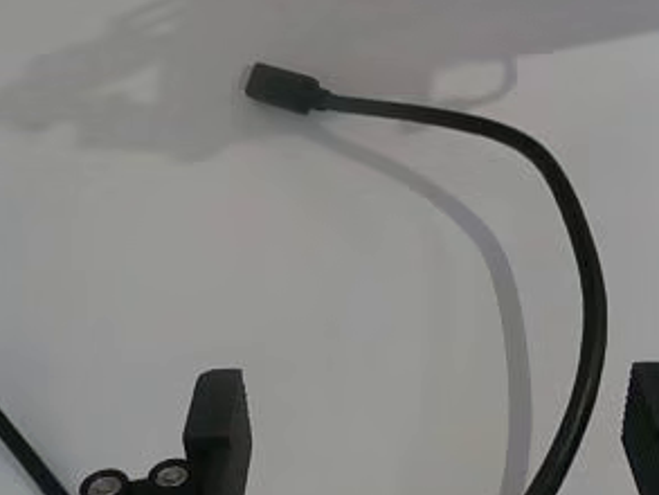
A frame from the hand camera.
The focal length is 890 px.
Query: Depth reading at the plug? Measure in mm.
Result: 341mm
